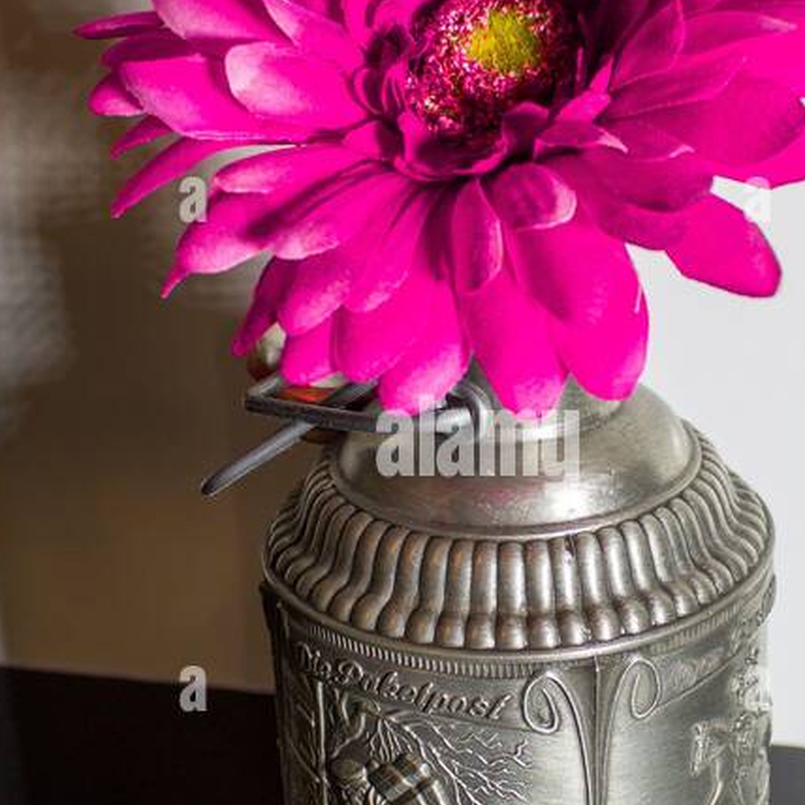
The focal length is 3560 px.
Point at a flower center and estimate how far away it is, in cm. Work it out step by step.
Pixel: (488, 57)
Edge pixels: (418, 113), (559, 2)
Size in pixels = √((559 − 418)² + (113 − 2)²) = 179 px
Real size ≈ 2.4 cm
Depth = focal length × real size / size in pixels = 3560 × 2.4 / 179 = 47.7 cm
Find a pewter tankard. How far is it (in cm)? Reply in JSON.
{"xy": [525, 802], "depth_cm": 48.5}
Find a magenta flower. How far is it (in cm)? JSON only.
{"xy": [499, 40], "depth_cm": 46.9}
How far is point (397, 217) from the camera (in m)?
0.455
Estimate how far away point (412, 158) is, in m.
0.458
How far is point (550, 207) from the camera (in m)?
0.441
